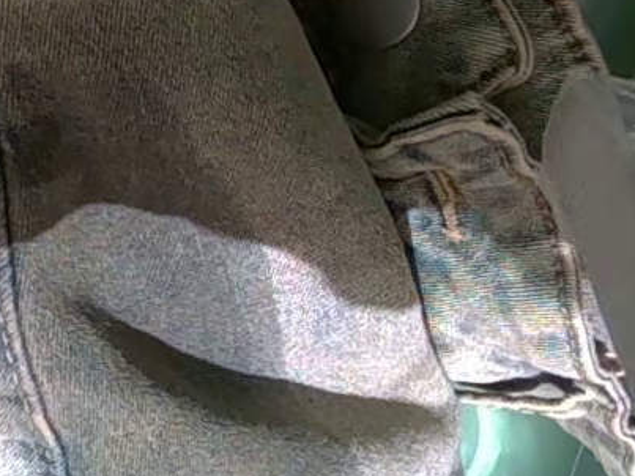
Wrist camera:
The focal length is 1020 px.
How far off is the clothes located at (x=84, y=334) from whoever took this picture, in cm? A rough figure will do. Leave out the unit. 16
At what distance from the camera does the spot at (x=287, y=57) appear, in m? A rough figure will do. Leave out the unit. 0.16
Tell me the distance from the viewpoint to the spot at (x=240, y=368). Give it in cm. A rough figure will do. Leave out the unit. 18
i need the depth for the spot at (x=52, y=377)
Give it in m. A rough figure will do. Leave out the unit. 0.16
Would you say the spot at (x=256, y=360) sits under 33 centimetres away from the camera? yes
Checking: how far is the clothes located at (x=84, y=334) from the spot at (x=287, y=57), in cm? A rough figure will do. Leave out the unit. 5
